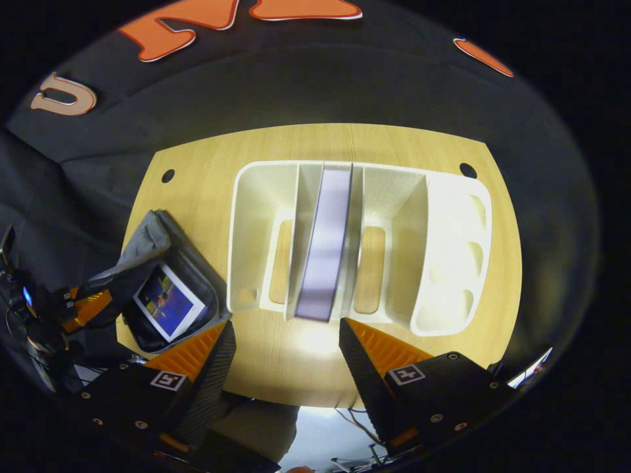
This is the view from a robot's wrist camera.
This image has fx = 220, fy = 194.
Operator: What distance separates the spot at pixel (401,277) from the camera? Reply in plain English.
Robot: From where the picture was taken, the spot at pixel (401,277) is about 30.4 cm away.
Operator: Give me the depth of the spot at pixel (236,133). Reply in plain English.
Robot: The distance from the camera to the spot at pixel (236,133) is 52.3 cm.
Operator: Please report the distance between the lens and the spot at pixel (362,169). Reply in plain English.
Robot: The spot at pixel (362,169) has a depth from the camera of 25.3 cm.
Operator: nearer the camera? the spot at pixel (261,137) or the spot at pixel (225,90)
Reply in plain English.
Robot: In this photo, of the spot at pixel (261,137) and the spot at pixel (225,90), the one closer to the camera is the spot at pixel (225,90).
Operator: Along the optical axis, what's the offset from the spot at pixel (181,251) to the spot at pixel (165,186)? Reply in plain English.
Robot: Depth-wise, the spot at pixel (165,186) exceeds the spot at pixel (181,251) by 12.3 cm.
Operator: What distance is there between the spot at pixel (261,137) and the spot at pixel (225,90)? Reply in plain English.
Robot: The spot at pixel (225,90) lies at a distance from the spot at pixel (261,137) of about 20.0 cm.
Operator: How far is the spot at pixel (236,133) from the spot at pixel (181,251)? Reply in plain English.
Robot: The direct distance between the spot at pixel (236,133) and the spot at pixel (181,251) works out to 41.5 cm.
